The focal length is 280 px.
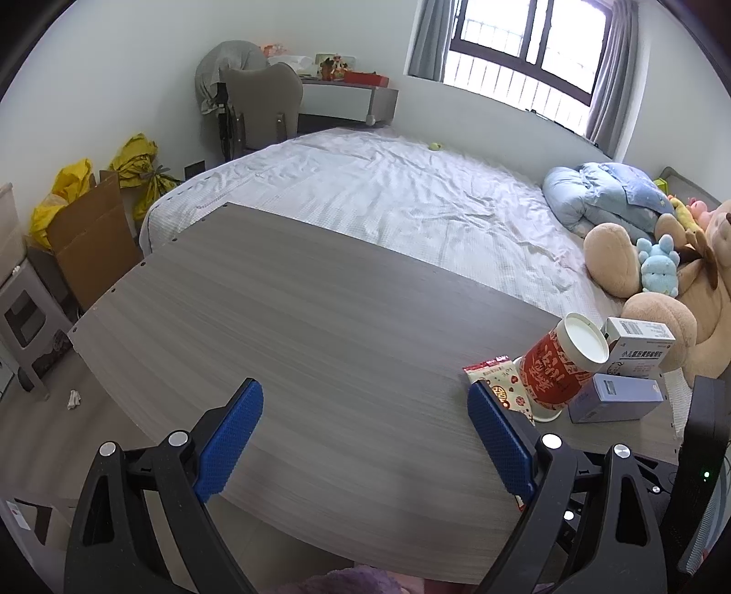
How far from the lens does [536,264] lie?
59.3 centimetres

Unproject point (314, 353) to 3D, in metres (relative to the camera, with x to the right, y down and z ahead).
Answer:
(-0.042, 0.039, 0.224)

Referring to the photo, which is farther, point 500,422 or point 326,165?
point 326,165

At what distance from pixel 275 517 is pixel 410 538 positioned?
0.087 meters

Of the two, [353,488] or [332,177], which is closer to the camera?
[353,488]

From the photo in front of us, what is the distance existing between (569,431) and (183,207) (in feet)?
2.600

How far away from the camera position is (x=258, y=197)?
1.955 feet

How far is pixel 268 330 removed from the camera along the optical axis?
23.3cm

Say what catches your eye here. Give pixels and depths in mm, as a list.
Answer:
- bed (411, 205): 668 mm
- wrapper (491, 372): 211 mm
- cup (562, 361): 170 mm

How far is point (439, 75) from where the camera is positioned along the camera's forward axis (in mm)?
1308

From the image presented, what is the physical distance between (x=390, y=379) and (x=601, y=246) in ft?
2.445

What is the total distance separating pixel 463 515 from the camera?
0.472 ft

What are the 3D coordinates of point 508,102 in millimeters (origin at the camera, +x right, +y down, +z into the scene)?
(861, -1234, 1199)

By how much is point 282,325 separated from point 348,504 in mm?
157

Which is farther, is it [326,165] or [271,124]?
[271,124]

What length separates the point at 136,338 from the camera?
19.7cm

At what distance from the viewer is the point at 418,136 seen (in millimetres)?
1400

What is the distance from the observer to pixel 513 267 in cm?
55.5
